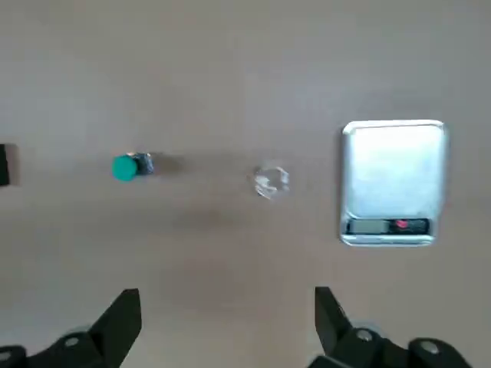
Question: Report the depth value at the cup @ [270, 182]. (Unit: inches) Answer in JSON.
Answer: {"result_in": 19.8}

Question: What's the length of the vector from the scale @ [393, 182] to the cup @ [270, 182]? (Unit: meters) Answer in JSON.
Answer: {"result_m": 0.192}

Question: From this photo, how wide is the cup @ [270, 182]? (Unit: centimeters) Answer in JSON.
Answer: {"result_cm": 5.9}

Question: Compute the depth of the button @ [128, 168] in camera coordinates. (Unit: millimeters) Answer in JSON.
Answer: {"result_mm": 436}

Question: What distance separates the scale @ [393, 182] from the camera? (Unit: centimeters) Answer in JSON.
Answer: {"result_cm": 45.9}

